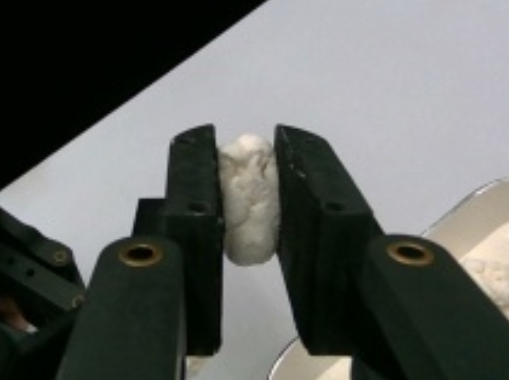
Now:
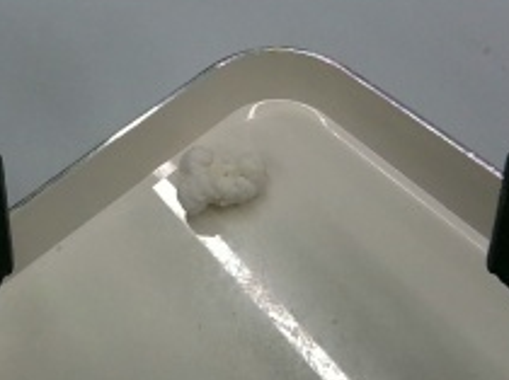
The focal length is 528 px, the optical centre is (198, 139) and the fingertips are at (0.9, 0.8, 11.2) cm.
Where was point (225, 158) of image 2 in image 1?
[496, 266]
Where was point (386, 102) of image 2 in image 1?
out of view
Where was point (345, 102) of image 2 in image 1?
out of view
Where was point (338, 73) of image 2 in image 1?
out of view
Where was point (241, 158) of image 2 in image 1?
out of view
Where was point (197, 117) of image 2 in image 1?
[465, 236]
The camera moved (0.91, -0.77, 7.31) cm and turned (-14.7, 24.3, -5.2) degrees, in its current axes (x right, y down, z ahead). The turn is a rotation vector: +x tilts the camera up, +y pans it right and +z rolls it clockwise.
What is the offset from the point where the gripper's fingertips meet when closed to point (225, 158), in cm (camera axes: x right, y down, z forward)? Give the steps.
Match in image 1: (496, 266)
Lens distortion: small
Without the rotation = (496, 266) rotated by (14.7, -24.3, 5.2) degrees = (236, 133)
Shift in y = 133 - 158 = -25 px
Pixels from centre = 133 - 139 = -6 px
Depth = (focal length * move down - pixels from centre * move ahead) / shift = (528 * (-0.77) - (-6) * 7.31) / (-25) = (-406.56 - (-43.86)) / (-25) = -362.7 / (-25) = 14.5 cm
Right of the camera = (x - centre x) * depth / focal length = (225 - 198) * 14.5 / 528 = 0.7 cm
Down from the camera = (y - centre y) * depth / focal length = (158 - 139) * 14.5 / 528 = 0.5 cm
Offset = (right, down, depth) - fingertips = (0.7, 0.5, 14.5) - (0.9, 0.8, 11.2) = (-0.2, -0.3, 3.3) cm
Between the fingers? no
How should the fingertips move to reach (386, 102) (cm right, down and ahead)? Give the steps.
Match in image 1: out of view, so can't triangulate
Estimated depth ~ 14.9 cm
Right of the camera = (x - centre x) * depth / focal length = (386 - 198) * 14.9 / 528 = 5.3 cm
Down from the camera = (y - centre y) * depth / focal length = (102 - 139) * 14.9 / 528 = -1.0 cm
Offset = (right, down, depth) - fingertips = (5.3, -1.0, 14.9) - (0.9, 0.8, 11.2) = (4.4, -1.8, 3.7) cm
Between the fingers? no
